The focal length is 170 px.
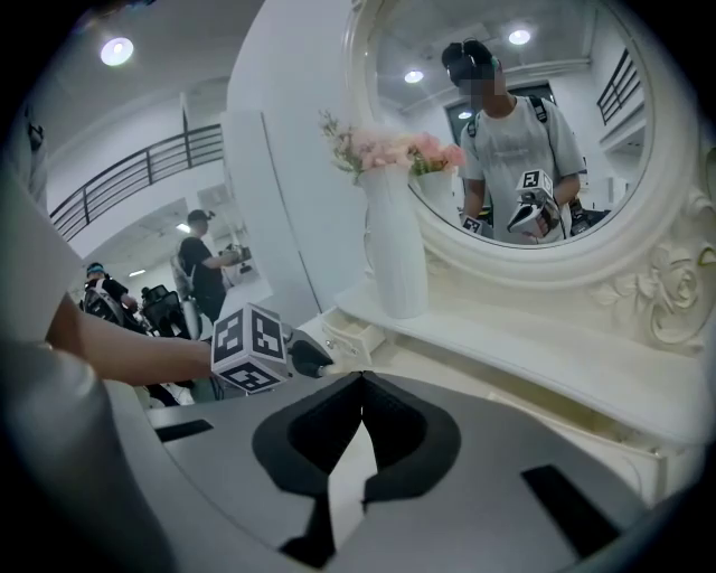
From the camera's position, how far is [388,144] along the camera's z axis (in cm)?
17.8

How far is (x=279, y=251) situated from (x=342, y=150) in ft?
2.81

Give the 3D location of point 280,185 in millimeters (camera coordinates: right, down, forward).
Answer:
(-473, -596, 828)

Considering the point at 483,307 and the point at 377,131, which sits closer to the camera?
the point at 377,131

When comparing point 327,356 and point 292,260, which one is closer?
point 327,356

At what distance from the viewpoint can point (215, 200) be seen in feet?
7.40

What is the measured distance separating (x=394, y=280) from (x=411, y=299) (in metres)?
0.04

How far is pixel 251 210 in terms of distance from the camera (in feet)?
2.56

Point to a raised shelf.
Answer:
(537,335)

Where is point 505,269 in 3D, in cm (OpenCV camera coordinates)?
(20.2, -2.8, 19.7)

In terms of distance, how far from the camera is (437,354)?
0.30 m

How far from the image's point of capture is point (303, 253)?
0.96 metres

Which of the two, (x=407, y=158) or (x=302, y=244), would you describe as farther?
(x=302, y=244)

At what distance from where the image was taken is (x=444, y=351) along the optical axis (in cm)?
29.7

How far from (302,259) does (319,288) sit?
21.6 cm

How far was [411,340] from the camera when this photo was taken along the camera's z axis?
1.148ft

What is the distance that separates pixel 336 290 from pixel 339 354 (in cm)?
46.6

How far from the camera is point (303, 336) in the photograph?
0.943 feet
